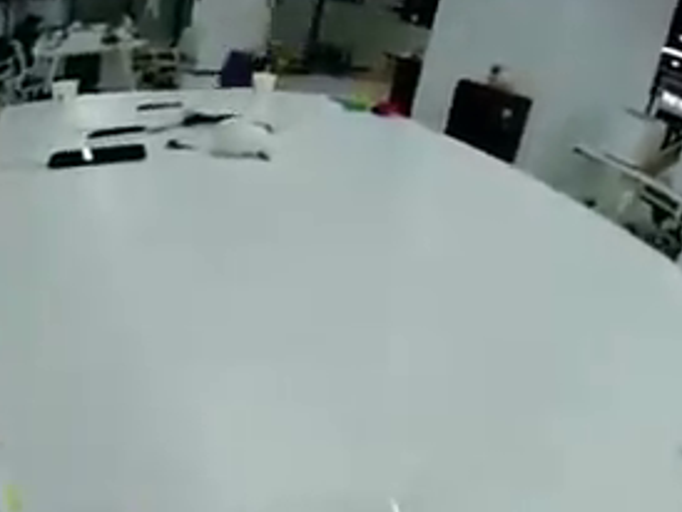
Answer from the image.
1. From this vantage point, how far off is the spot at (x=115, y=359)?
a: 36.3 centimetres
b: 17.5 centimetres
a
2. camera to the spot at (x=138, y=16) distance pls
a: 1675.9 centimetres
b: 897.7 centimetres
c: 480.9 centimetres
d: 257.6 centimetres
c
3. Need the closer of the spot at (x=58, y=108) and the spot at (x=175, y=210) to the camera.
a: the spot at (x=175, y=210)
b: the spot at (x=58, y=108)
a
